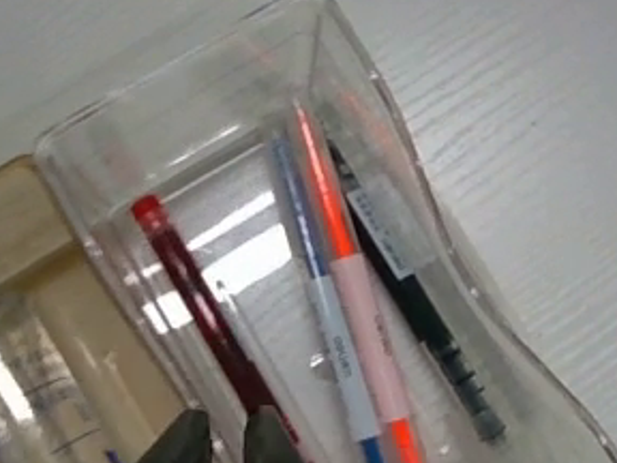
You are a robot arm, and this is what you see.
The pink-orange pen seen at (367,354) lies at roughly 10 inches from the camera.
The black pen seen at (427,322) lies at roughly 10 inches from the camera.
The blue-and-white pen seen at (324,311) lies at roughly 10 inches from the camera.
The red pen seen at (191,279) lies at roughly 10 inches from the camera.
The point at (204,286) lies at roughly 10 inches from the camera.
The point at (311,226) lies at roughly 10 inches from the camera.
